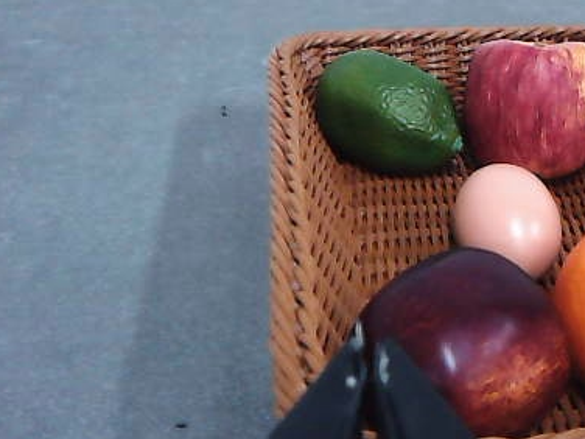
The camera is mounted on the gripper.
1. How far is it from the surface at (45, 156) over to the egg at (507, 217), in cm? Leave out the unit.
27.6
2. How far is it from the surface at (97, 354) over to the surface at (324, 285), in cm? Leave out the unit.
10.8
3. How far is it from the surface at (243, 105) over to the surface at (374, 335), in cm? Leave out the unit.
29.2
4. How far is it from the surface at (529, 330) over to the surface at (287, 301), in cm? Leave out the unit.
7.2
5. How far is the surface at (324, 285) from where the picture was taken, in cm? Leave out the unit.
23.9
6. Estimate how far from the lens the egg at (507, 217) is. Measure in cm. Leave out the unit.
27.3
